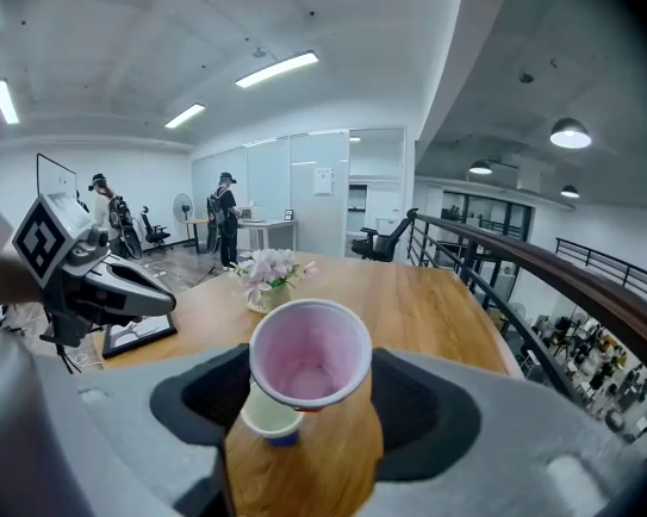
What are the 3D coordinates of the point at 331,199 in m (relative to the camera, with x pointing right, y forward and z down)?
(0.158, 3.140, -1.055)

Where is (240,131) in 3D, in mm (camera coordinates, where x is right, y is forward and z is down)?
(-1820, 3302, -2885)

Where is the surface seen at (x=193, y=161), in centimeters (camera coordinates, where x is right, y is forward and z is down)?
(-362.2, 398.3, -279.7)

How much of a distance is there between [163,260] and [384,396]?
466.5 cm

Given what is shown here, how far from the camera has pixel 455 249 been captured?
16.592 ft

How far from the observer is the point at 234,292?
579 mm

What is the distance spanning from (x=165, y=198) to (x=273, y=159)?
10.819ft

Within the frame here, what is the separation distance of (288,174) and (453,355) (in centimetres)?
357.3

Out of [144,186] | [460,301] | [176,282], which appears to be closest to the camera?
[460,301]

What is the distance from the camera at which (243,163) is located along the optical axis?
348.9cm

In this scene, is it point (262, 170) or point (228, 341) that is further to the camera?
point (262, 170)

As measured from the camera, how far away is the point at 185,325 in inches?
15.01

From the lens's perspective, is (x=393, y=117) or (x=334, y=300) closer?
(x=334, y=300)

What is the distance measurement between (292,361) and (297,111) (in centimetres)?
395.0

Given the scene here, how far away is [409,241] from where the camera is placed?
3280 mm

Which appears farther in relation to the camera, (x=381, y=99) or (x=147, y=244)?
(x=147, y=244)

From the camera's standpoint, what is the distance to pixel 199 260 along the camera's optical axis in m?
3.227

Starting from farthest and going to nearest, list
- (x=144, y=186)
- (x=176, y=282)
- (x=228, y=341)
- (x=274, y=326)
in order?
(x=144, y=186)
(x=176, y=282)
(x=228, y=341)
(x=274, y=326)

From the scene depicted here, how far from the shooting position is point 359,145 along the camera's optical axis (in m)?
3.833

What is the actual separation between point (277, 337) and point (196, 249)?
4.904m

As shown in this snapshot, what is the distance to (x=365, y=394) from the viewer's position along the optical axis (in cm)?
26.2

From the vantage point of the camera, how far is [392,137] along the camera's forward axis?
114.09 inches

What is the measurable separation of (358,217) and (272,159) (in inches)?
117.02
